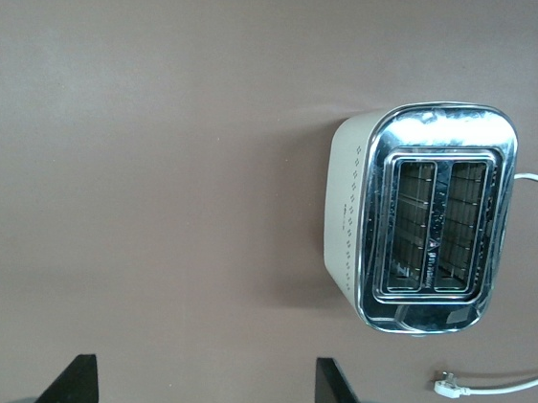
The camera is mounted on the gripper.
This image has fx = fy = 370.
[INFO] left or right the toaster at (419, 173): Right
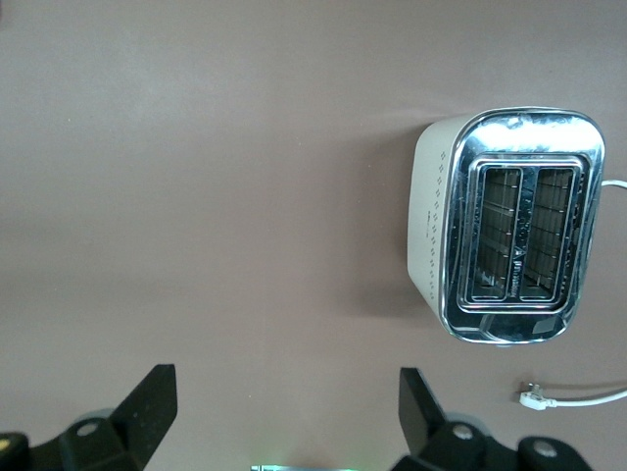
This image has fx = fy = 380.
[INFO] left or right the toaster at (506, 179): Right
